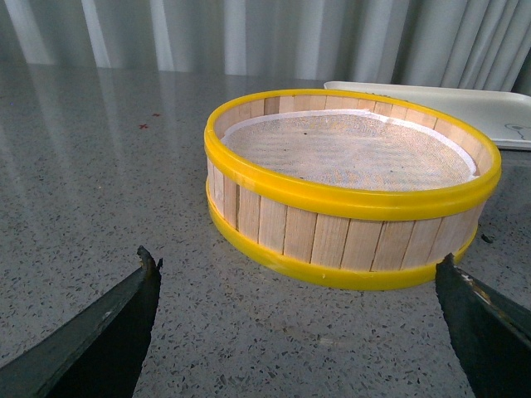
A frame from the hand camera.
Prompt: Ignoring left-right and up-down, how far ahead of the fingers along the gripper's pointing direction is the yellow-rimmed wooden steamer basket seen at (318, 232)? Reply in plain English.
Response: Estimated 2.9 inches.

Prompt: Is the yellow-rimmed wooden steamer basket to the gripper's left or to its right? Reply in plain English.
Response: Right, judging by the image.

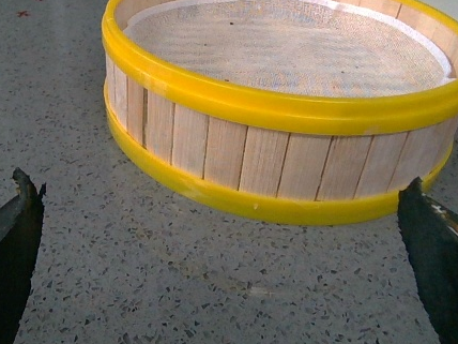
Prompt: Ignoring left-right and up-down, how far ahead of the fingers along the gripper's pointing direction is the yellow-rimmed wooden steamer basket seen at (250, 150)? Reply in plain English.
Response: Estimated 3.0 inches.

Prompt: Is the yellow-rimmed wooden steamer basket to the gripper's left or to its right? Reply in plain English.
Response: Right, judging by the image.

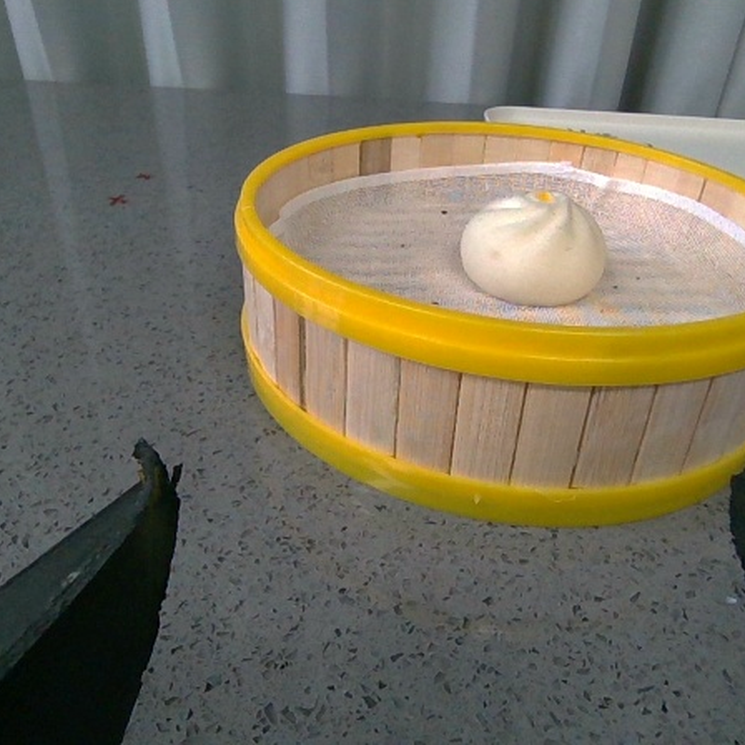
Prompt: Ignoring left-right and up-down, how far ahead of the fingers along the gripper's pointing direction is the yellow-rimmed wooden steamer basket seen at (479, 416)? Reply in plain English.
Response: Estimated 2.9 inches.

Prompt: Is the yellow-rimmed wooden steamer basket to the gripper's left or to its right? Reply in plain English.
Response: Right, judging by the image.

